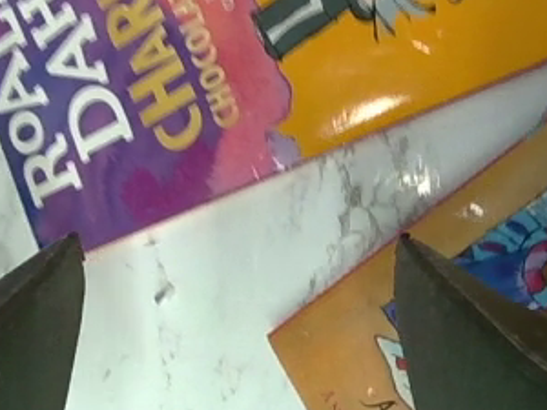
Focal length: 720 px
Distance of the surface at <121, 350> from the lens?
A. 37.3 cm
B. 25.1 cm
B

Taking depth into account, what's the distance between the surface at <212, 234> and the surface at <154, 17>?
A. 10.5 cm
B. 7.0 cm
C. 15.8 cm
B

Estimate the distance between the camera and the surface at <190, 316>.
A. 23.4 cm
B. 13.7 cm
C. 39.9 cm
A

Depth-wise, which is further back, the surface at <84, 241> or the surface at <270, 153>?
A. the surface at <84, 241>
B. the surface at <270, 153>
A

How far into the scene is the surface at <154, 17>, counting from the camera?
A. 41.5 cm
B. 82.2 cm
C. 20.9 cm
C

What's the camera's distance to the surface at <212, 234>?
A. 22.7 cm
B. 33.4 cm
A

